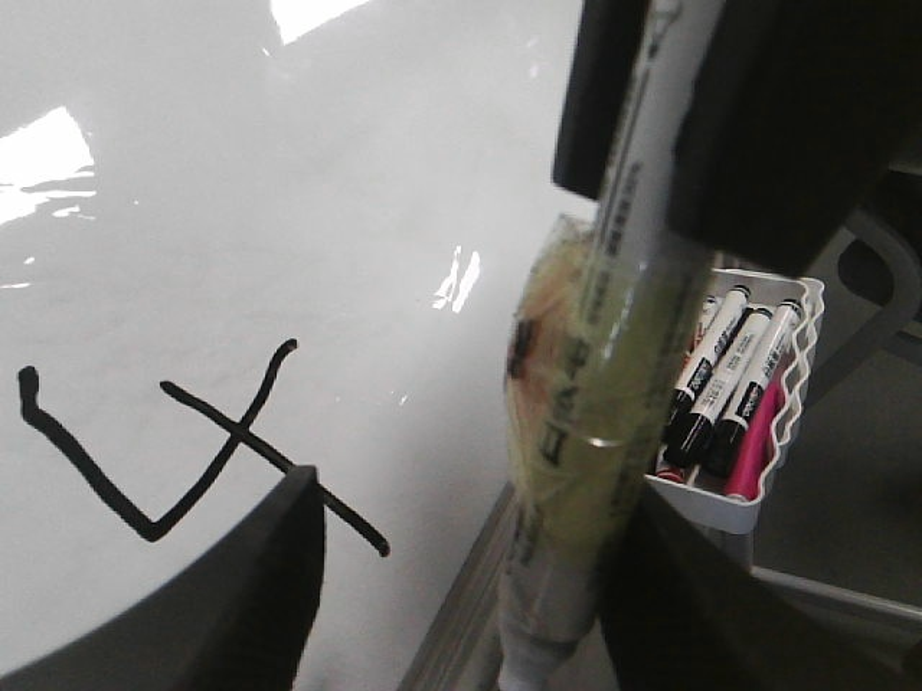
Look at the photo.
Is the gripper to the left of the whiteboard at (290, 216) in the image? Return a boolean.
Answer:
false
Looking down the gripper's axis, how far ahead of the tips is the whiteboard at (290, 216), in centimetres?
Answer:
10.4
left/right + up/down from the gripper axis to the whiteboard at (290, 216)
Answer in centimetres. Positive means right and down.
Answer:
[-4.7, -2.7]
